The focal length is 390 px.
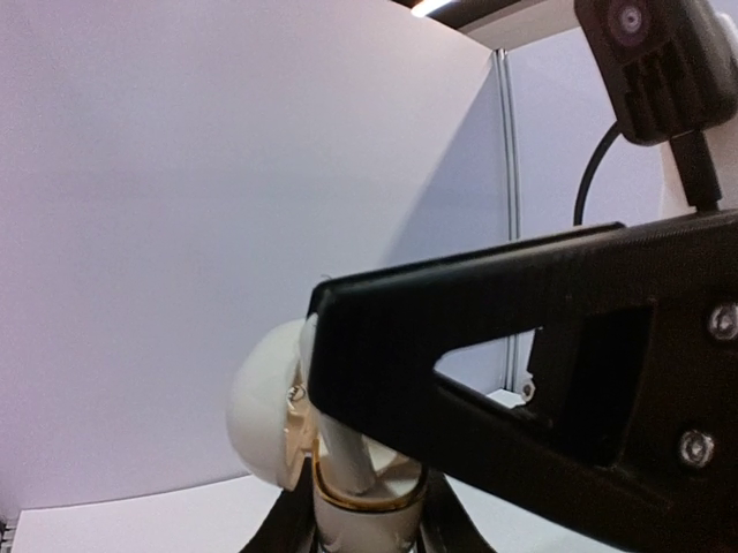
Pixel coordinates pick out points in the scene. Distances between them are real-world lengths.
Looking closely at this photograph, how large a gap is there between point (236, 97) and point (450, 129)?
48.8 cm

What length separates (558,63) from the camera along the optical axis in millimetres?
814

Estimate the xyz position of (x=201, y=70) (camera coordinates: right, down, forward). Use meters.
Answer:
(-0.260, -0.316, 0.529)

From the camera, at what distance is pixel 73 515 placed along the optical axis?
40.7 centimetres

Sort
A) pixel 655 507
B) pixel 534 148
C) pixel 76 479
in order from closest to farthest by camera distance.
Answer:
pixel 655 507 → pixel 76 479 → pixel 534 148

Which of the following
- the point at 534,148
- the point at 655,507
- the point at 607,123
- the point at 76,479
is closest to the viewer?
the point at 655,507

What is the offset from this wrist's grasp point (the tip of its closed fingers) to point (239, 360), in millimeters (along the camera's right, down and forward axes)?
(-205, 92, 507)

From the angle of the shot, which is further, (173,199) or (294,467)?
(173,199)

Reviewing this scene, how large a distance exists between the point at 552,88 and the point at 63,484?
1.307m

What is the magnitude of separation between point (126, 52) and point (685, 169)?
26.07 inches

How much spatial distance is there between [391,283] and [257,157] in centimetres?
60.9

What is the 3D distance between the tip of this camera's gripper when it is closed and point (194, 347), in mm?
537

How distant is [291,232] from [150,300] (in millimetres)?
253

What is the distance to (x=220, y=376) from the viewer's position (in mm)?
581

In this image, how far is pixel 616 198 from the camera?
0.745m

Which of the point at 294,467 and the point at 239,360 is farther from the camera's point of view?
the point at 239,360

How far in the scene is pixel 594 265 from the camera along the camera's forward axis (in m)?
0.043

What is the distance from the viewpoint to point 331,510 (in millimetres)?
61

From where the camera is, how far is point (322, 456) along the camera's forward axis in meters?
0.065

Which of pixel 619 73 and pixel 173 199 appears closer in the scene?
pixel 619 73

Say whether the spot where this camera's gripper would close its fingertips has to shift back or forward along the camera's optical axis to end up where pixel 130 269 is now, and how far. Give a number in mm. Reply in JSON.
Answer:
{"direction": "forward", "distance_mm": 404}

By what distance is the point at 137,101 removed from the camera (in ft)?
1.575

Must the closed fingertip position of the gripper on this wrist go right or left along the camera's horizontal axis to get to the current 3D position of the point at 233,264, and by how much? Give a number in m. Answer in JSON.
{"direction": "left", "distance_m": 0.207}

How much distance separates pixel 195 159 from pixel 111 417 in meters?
0.415

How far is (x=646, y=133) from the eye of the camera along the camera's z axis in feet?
0.257

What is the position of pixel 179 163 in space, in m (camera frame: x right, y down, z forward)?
(-0.279, -0.161, 0.528)

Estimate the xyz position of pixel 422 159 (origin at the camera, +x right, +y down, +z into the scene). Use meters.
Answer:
(0.119, -0.234, 0.800)
